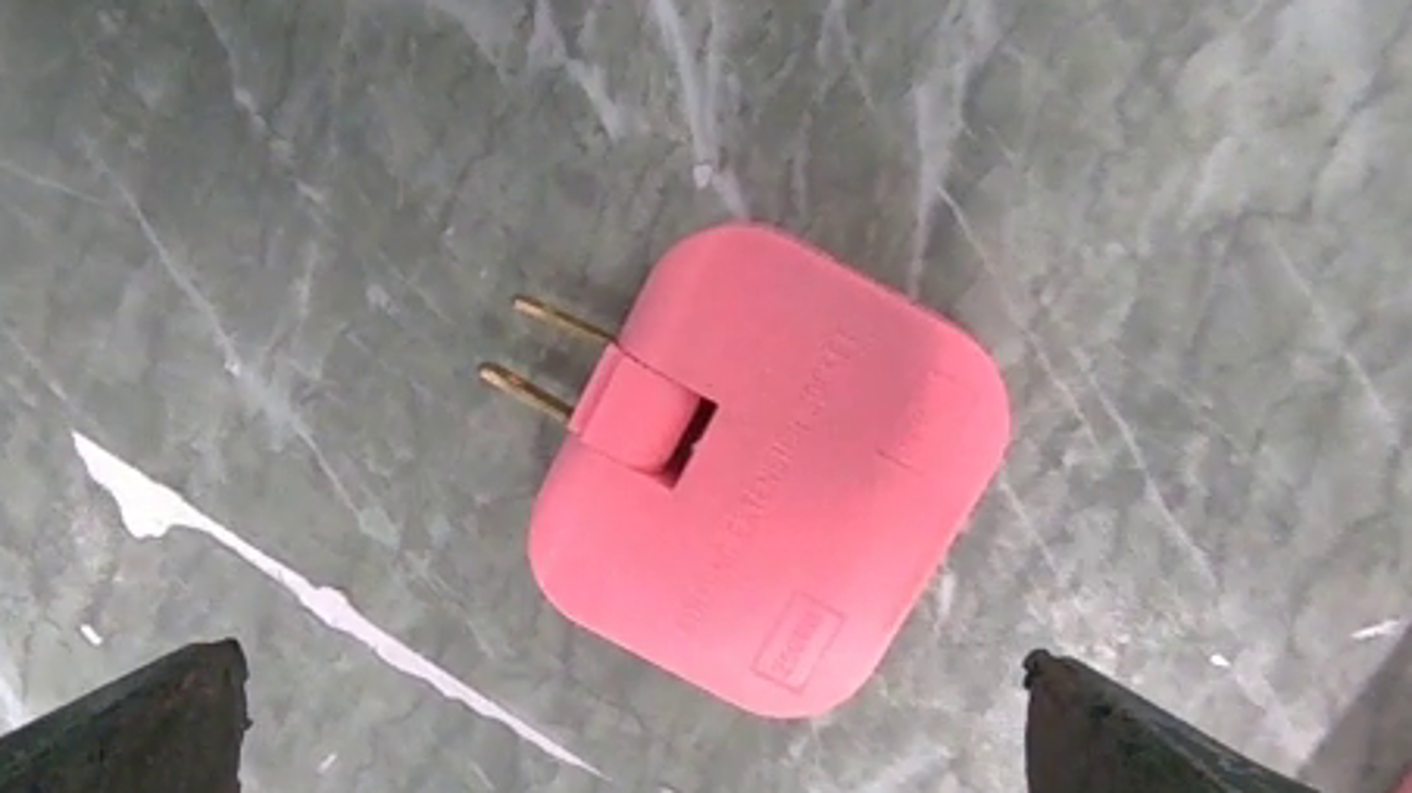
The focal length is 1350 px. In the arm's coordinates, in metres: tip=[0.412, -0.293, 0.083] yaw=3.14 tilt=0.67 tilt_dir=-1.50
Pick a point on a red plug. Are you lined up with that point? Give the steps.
Red plug: pixel (782, 448)
Spot straight below the gripper: (664, 558)
Gap right in the picture ≈ 0.017 m
Gap up in the picture ≈ 0.017 m
Picture right, in the arm's axes = (cos(yaw), sin(yaw)) = (cos(3.14), sin(3.14)) = (-1.000, 0.002)
Picture up, in the arm's axes = (-sin(yaw), cos(yaw)) = (-0.002, -1.000)
Move = gap right × picture right + gap up × picture up = 0.017 × (-1.000, 0.002) + 0.017 × (-0.002, -1.000) = (-0.017, -0.017) m
Goal = tip + move = (0.412, -0.293) + (-0.017, -0.017) = (0.395, -0.310) m
Distance to move = √((-0.017)² + (-0.017)²) = 0.024 m
Lined up (within 0.02 m)? 0.024 ≥ 0.02, so no
